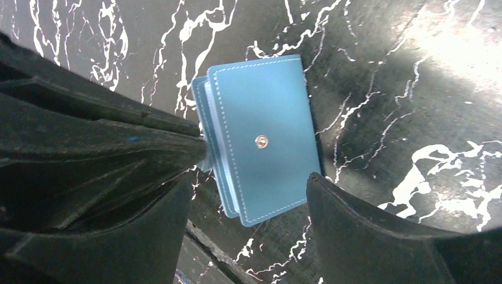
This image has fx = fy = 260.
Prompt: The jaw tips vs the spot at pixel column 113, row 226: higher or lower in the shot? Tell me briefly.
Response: The jaw tips are higher in the shot.

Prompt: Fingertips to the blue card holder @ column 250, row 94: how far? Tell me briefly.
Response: The blue card holder is 0.052 m away.

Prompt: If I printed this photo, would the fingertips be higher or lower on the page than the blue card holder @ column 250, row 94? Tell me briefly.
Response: In the photo, the fingertips appear lower than the blue card holder @ column 250, row 94.

